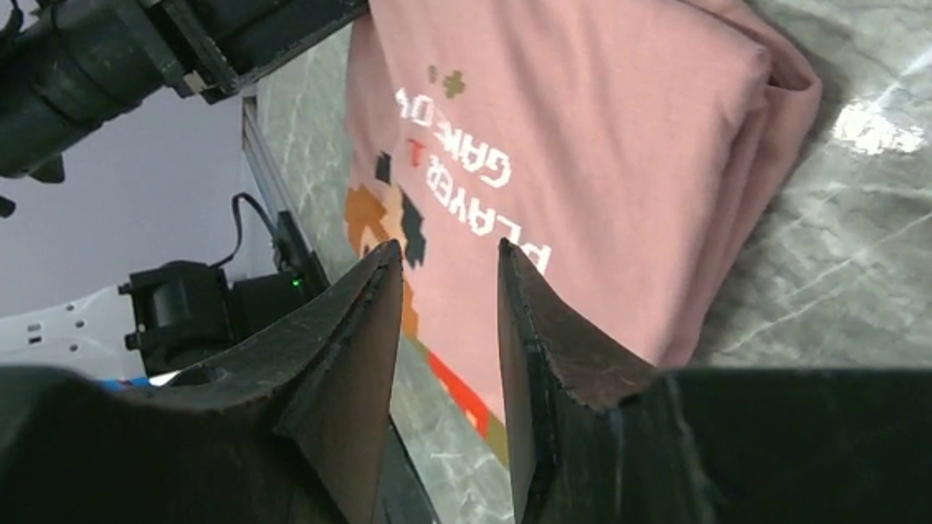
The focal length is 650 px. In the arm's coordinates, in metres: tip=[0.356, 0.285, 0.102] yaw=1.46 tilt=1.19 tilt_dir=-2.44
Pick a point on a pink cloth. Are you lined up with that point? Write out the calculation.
Pink cloth: at (617, 131)
Spot straight below the gripper: (649, 224)
Gap right in the picture ≈ -0.012 m
Gap up in the picture ≈ 0.024 m
Picture right, in the arm's axes = (cos(yaw), sin(yaw)) = (cos(1.46), sin(1.46)) = (0.111, 0.994)
Picture up, in the arm's axes = (-sin(yaw), cos(yaw)) = (-0.994, 0.111)
Move = gap right * picture right + gap up * picture up = -0.012 * (0.111, 0.994) + 0.024 * (-0.994, 0.111) = (-0.025, -0.009) m
New position = tip + move = (0.356, 0.285) + (-0.025, -0.009) = (0.331, 0.276) m
Distance to move = sqrt((-0.025)^2 + (-0.009)^2) = 0.027 m
Lined up (within 0.02 m)? 0.027 >= 0.02, so no
